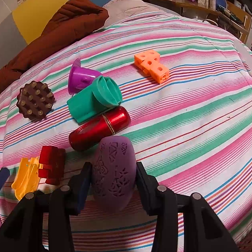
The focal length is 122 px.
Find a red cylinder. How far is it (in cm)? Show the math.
Location: (99, 126)
Opposite edges: (70, 144), (128, 112)
Span in pixels = sqrt((128 - 70)^2 + (144 - 112)^2) = 66 px
Real span ≈ 7.4 cm
Distance from the camera = focal length * real span / span in pixels = 122 * 7.4 / 66 = 13.7 cm
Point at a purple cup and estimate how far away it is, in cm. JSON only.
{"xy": [81, 77], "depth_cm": 15.4}
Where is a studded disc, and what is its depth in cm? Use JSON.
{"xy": [35, 100], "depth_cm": 15.7}
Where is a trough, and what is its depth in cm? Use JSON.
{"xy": [26, 178], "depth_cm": 11.9}
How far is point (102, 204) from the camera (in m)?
0.094
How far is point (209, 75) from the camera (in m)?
0.143
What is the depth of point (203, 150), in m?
0.112
